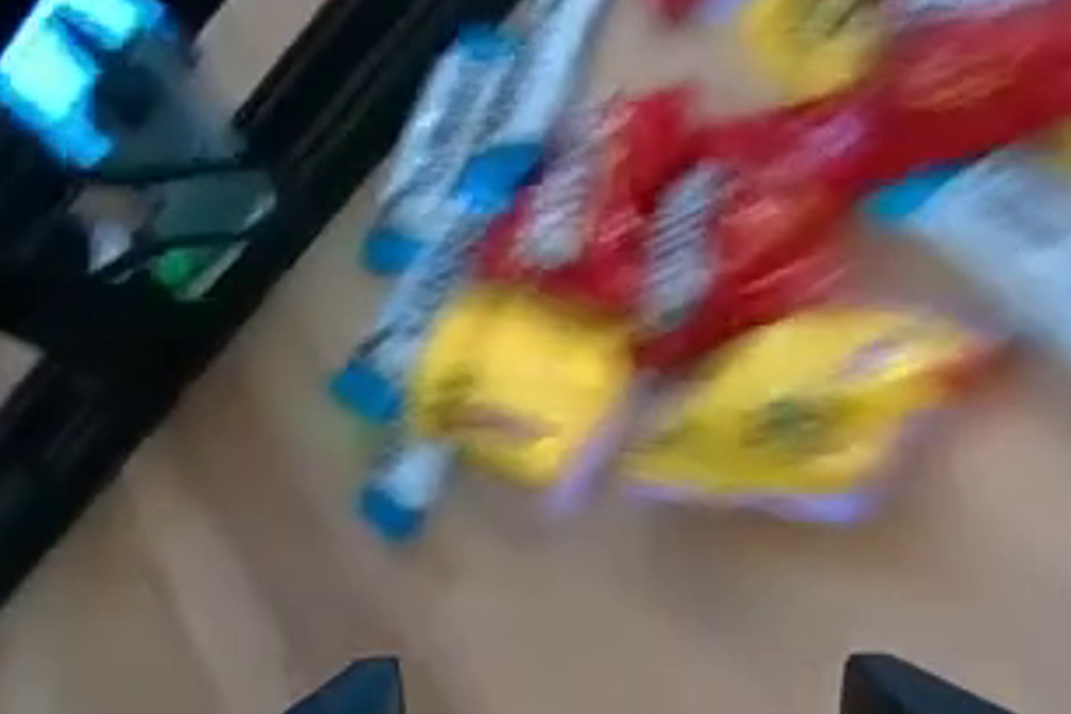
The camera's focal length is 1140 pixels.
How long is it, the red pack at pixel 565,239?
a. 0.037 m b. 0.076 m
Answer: b
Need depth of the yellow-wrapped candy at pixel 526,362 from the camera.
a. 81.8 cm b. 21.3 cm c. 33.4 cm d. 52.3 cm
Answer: c
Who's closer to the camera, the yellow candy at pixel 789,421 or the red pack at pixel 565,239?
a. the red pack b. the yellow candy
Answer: b
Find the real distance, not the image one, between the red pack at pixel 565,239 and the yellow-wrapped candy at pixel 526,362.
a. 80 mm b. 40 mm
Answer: b
